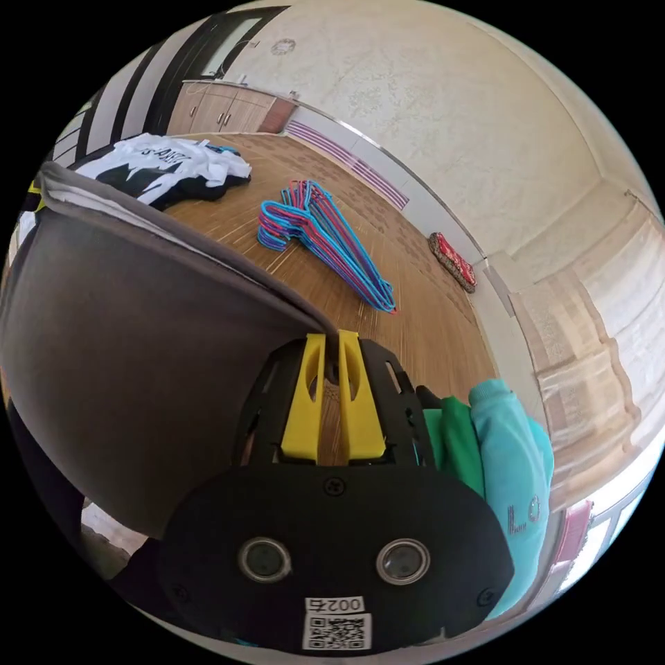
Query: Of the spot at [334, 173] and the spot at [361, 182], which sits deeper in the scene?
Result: the spot at [361, 182]
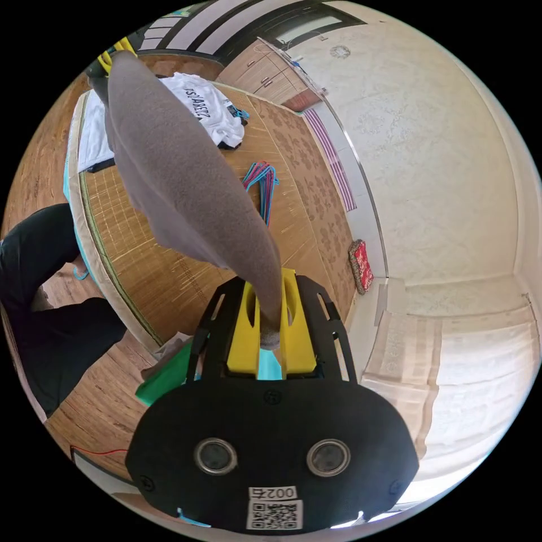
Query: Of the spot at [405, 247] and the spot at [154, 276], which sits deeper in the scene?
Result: the spot at [405, 247]
